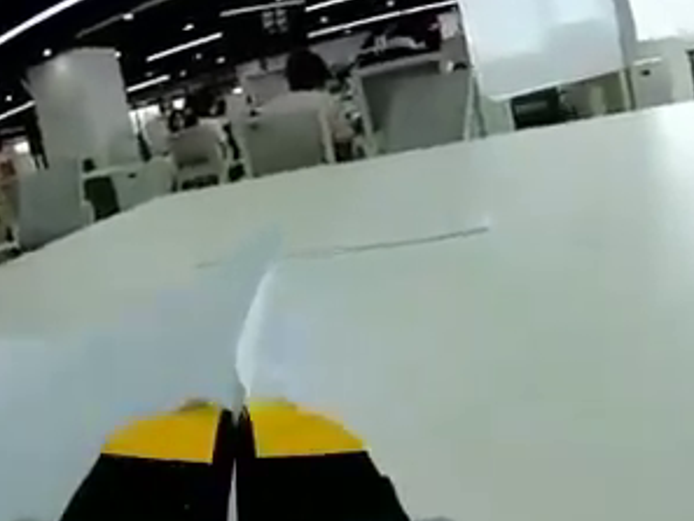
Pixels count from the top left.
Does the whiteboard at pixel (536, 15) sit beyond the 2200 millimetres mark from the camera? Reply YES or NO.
NO

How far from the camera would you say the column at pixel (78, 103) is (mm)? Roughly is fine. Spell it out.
four thousand three hundred ninety-five millimetres

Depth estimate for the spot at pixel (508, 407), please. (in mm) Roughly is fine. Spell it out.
two hundred four millimetres

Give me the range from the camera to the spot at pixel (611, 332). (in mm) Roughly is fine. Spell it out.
two hundred thirty-four millimetres

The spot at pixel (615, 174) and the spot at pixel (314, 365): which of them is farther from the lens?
the spot at pixel (615, 174)

